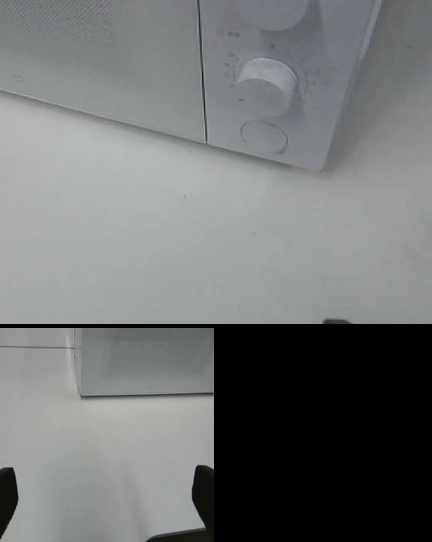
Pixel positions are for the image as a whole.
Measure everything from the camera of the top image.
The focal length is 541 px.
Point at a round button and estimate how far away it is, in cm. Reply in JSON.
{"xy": [263, 137], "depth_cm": 40.3}
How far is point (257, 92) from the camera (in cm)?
34.0
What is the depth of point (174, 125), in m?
0.438
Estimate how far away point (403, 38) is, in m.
0.491
